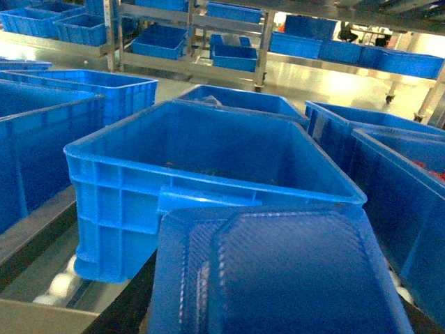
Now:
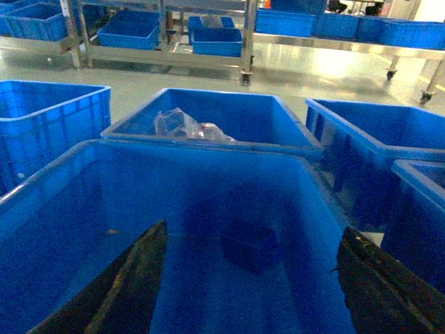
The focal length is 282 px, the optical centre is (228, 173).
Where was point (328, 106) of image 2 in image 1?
[320, 105]
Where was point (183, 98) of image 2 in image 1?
[211, 92]
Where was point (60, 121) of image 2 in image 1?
[130, 96]
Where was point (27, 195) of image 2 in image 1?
[147, 114]
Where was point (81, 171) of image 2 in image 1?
[162, 115]
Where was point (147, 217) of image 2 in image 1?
[193, 155]
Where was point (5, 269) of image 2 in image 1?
[139, 146]
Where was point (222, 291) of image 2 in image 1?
hidden
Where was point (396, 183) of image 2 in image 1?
[354, 143]
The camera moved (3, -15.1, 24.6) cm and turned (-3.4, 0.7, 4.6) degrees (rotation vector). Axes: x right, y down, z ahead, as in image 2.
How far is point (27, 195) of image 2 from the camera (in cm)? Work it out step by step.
In image 1: (147, 114)
Lens distortion: small
Corrected for the turn = (147, 114) rotated by (3.4, -0.7, -4.6) degrees = (137, 103)
Parallax in x = 137 - 27 = 110 px
Pixels from centre = 137 - 228 = -91 px
Depth = (focal length * move right - pixels from centre * move ahead) / parallax = (282 * 3 - (-91) * 24.6) / 110 = (846 - (-2238.6)) / 110 = 3084.6 / 110 = 28.0 cm
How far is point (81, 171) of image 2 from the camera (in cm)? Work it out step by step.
In image 1: (162, 115)
Lens distortion: small
Corrected for the turn = (162, 115) rotated by (3.4, -0.7, -4.6) degrees = (152, 103)
Parallax in x = 152 - 81 = 71 px
Pixels from centre = 152 - 228 = -76 px
Depth = (focal length * move right - pixels from centre * move ahead) / parallax = (282 * 3 - (-76) * 24.6) / 71 = (846 - (-1869.6)) / 71 = 2715.6 / 71 = 38.2 cm
